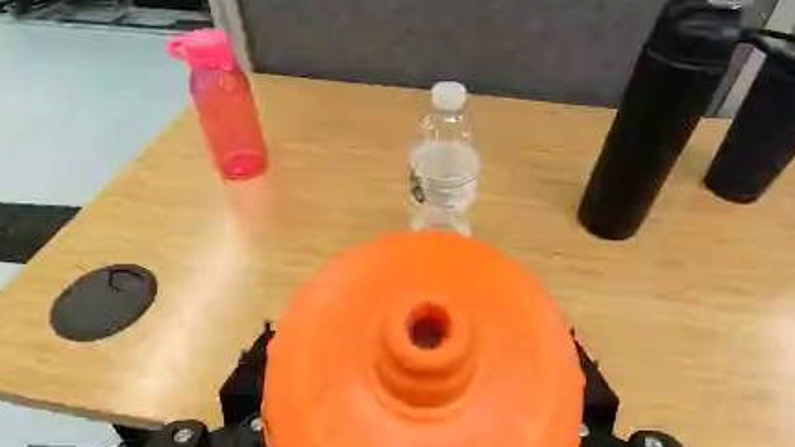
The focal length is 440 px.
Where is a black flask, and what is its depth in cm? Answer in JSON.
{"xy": [683, 63], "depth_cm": 38.0}
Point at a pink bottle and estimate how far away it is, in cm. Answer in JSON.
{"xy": [219, 85], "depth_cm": 49.5}
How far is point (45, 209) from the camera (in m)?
1.57
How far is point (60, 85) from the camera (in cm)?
222.3
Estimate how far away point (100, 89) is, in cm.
220.3
